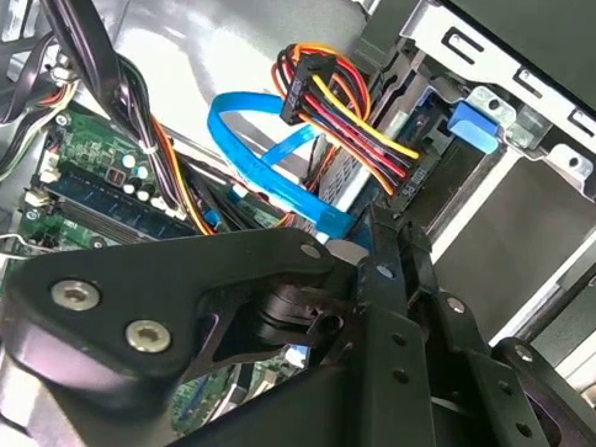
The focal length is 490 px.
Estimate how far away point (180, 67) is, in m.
0.295
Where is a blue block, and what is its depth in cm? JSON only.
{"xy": [467, 123], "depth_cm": 15.6}
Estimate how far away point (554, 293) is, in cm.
18.4
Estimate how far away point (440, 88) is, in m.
0.163
